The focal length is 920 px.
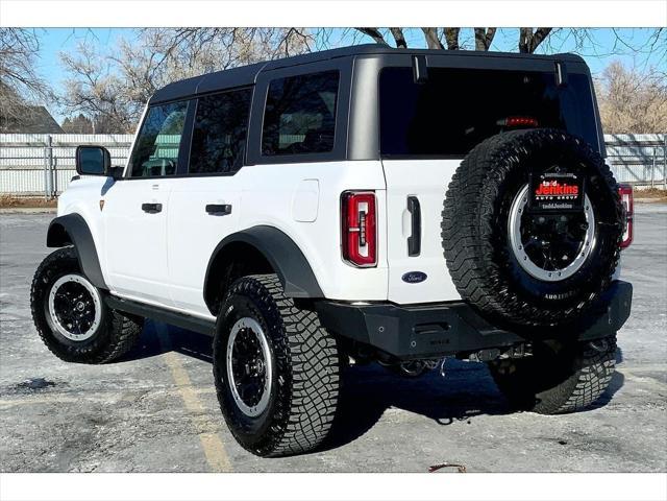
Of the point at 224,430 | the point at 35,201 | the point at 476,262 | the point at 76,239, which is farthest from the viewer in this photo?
the point at 35,201

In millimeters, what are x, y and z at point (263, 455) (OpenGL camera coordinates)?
(-368, -1071, -4789)

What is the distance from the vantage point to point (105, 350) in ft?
22.8

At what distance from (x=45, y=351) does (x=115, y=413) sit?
214cm

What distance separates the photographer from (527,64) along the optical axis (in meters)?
4.92

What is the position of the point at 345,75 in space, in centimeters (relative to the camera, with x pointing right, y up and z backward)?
(6, 87, -456)

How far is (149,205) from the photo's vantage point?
19.9 ft

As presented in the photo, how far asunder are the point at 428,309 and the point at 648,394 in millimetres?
2538

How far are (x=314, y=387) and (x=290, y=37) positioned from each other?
777 inches

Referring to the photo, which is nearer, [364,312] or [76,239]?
[364,312]

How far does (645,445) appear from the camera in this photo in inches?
199

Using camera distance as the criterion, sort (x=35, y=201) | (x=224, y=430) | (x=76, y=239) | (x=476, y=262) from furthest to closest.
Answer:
(x=35, y=201), (x=76, y=239), (x=224, y=430), (x=476, y=262)

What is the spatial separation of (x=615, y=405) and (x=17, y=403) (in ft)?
12.6

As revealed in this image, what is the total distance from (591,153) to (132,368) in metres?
3.97

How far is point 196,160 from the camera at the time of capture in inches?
225

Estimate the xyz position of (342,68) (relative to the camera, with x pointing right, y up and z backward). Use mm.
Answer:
(44, 912, -4594)

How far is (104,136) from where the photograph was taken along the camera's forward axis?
3353cm

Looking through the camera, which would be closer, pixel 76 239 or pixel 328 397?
pixel 328 397

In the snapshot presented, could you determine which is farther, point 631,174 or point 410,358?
point 631,174

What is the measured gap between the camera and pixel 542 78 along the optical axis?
5.00 m

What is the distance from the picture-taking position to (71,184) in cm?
748

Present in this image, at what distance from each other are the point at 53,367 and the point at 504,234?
413cm

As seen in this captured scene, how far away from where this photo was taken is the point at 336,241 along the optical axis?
4.33 metres
